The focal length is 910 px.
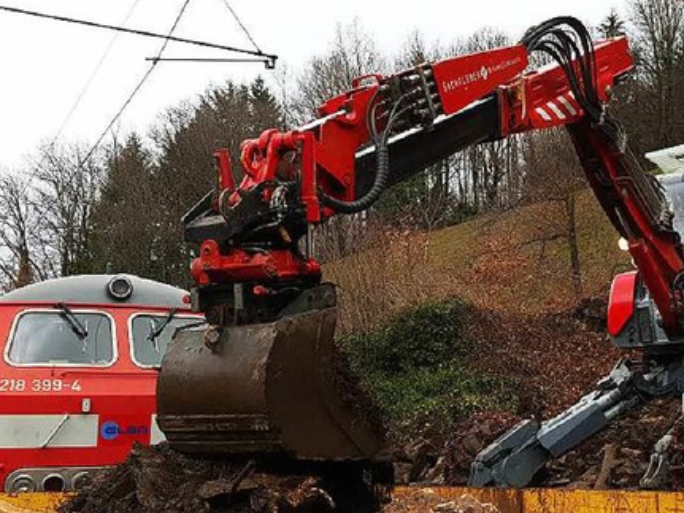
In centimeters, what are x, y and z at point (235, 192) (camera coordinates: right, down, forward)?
(-51, -30, 432)

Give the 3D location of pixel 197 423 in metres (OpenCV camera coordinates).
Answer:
(-0.63, 0.73, 3.94)

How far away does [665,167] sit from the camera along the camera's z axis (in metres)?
8.42

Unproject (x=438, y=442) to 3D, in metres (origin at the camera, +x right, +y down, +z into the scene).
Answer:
(1.57, 3.00, 14.66)

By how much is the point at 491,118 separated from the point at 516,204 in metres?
25.4

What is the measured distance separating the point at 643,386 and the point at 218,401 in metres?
5.00

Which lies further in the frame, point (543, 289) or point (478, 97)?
point (543, 289)

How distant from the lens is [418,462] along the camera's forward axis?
29.8 feet

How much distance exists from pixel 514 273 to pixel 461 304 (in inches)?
221

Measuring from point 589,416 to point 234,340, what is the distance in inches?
177

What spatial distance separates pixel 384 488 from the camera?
4.08 metres

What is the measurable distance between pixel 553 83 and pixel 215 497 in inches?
157

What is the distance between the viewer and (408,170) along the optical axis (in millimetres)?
5150

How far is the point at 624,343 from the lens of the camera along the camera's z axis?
308 inches

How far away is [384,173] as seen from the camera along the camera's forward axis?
4774 millimetres

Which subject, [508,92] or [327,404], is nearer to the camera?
[327,404]

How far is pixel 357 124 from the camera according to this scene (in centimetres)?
484

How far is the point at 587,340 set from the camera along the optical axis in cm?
1940

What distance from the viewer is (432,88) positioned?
5.28 m

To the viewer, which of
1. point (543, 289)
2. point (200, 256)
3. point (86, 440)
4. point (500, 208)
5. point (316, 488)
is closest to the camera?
point (316, 488)

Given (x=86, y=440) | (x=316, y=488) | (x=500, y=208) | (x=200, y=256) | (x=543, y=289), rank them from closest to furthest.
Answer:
(x=316, y=488), (x=200, y=256), (x=86, y=440), (x=543, y=289), (x=500, y=208)

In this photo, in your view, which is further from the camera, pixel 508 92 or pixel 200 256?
pixel 508 92

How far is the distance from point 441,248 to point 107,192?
15.4 m
